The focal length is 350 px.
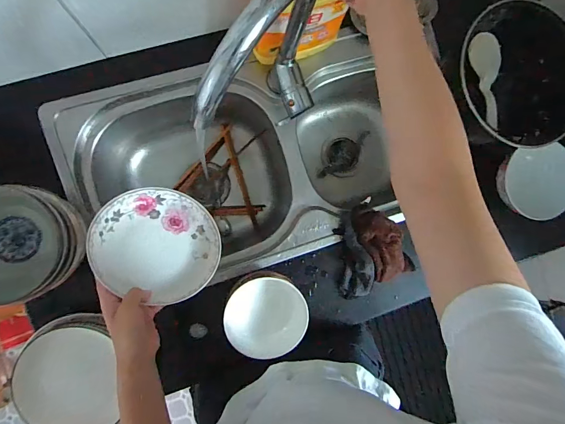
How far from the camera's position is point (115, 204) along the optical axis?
0.497 m

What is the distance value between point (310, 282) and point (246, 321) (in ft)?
0.495

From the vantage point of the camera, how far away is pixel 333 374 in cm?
50.6

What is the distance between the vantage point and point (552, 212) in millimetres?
651

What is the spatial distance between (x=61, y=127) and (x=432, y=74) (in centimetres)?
56.6

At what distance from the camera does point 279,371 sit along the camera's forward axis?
0.518 metres

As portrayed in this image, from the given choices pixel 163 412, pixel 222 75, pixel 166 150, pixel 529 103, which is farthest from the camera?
pixel 166 150

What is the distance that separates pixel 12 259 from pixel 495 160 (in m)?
0.805

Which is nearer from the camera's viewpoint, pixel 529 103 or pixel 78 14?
pixel 78 14

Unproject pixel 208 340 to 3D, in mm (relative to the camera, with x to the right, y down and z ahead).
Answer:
(-135, 233, 642)

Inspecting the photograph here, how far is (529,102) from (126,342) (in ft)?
2.482

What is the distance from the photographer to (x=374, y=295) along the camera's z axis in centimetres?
65.5

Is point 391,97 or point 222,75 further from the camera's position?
point 391,97

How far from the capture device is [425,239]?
31.4cm

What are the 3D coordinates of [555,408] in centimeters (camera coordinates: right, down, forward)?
(14.6, 10.6, 18.9)

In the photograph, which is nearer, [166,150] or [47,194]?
[47,194]

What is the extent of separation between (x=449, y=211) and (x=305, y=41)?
399mm

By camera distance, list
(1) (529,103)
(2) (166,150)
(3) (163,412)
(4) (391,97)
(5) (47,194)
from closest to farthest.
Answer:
(4) (391,97), (3) (163,412), (5) (47,194), (1) (529,103), (2) (166,150)

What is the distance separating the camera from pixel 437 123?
0.342 meters

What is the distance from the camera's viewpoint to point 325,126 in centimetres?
83.1

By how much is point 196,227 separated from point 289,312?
215 mm

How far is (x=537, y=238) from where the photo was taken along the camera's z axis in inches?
28.28

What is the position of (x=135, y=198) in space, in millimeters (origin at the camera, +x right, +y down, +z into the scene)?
(-215, -20, 515)
